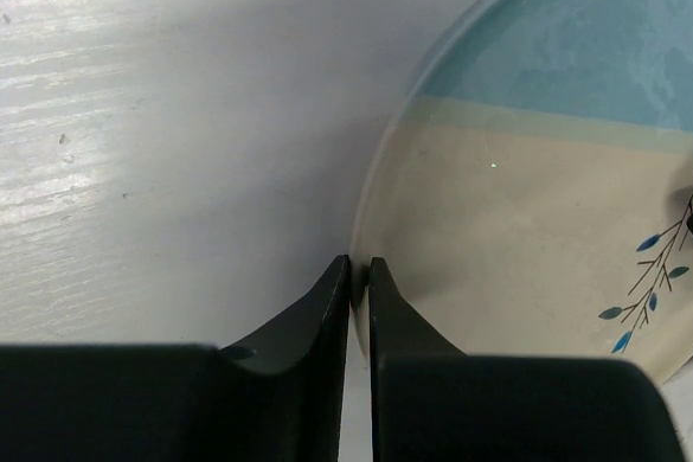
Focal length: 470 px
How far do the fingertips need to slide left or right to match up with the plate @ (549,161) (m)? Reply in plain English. The left-right offset of the plate @ (549,161) with respect to the end effector is 0.064 m right.
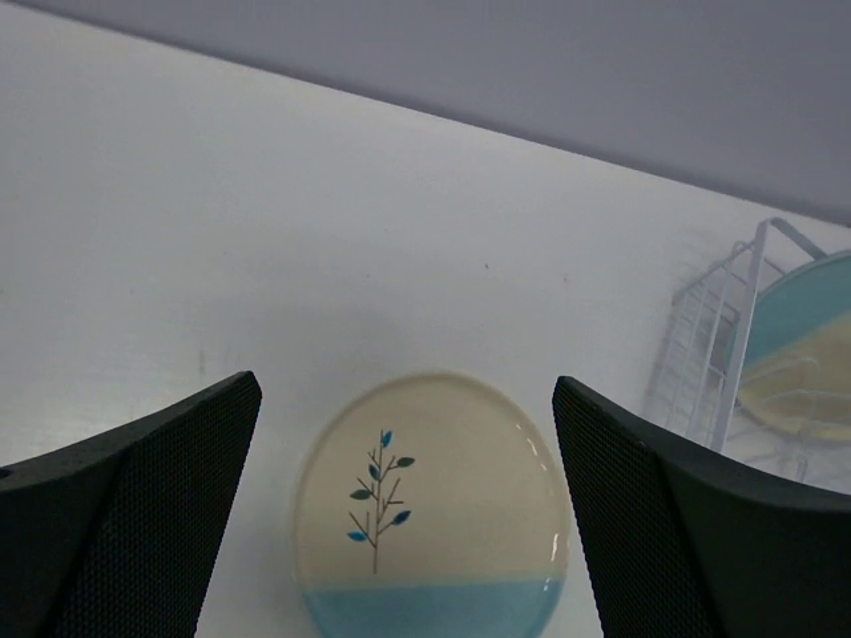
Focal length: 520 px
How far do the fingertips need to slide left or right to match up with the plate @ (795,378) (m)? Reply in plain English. The left-right offset of the plate @ (795,378) with respect to the end effector is 0.321 m right.
